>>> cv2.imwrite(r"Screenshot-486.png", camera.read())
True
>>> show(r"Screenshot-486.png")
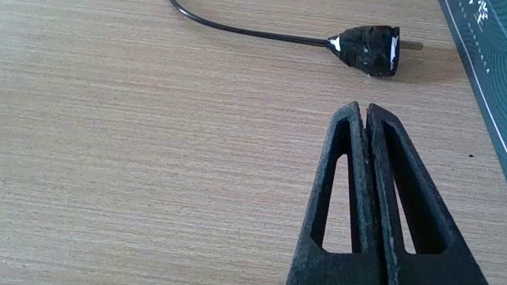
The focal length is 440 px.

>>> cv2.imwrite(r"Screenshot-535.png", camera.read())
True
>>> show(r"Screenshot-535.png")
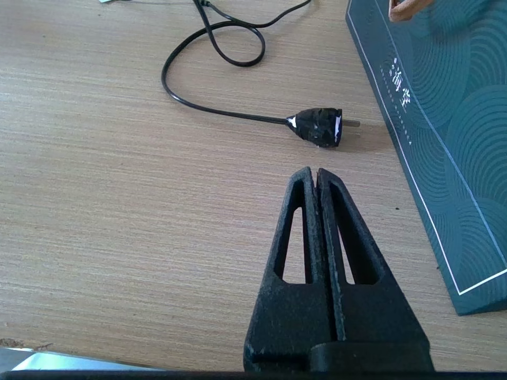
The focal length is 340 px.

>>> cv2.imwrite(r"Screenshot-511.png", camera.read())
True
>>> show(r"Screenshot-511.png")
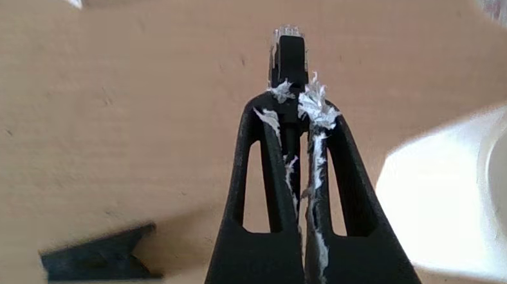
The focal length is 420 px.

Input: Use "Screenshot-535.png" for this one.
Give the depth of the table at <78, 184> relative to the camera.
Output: 27.1 cm.
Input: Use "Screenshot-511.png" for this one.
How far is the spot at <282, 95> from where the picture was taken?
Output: 12.1 cm.
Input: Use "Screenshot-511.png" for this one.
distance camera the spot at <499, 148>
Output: 16.3 cm.
